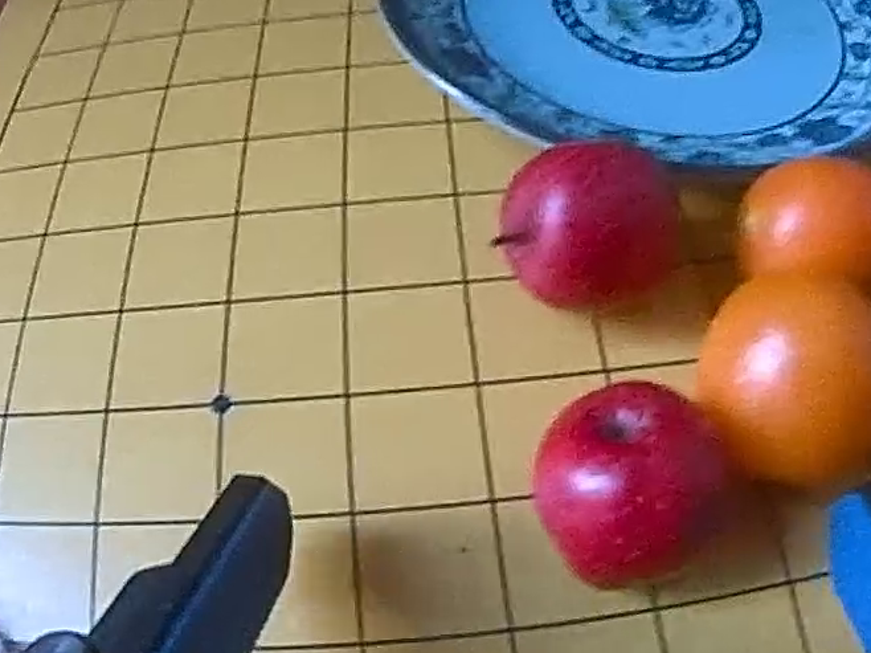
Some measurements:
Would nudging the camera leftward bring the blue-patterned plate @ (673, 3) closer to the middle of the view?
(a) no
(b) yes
(a)
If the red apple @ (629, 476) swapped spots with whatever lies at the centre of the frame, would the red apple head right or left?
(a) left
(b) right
(a)
